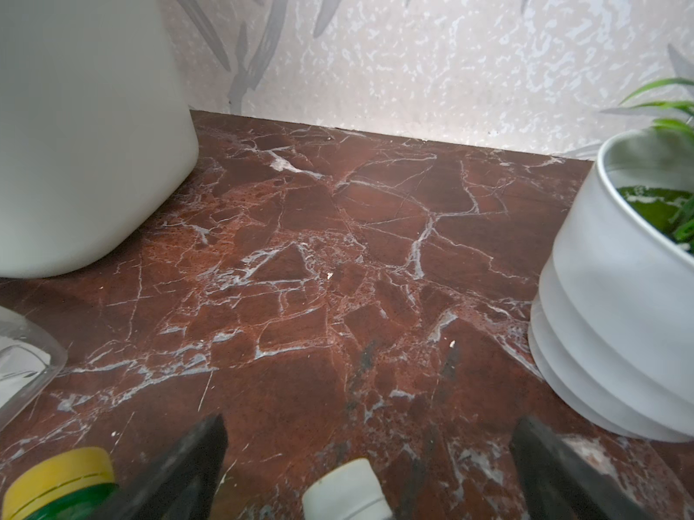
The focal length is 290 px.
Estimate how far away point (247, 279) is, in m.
0.225
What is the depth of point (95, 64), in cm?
19.4
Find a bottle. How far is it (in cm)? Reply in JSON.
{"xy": [61, 490], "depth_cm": 10.6}
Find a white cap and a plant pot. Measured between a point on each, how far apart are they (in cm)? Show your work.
White cap: pixel (345, 497), depth ≈ 10.9 cm
Plant pot: pixel (663, 349), depth ≈ 10.7 cm
Gap in the image plane ≈ 12.7 cm
Depth gap = 10.9 - 10.7 = 0.2 cm
Straight-line distance = √(gap in the image plane² + depth gap²) = √(12.7² + 0.2²) = 12.7 cm
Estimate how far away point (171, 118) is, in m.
0.262
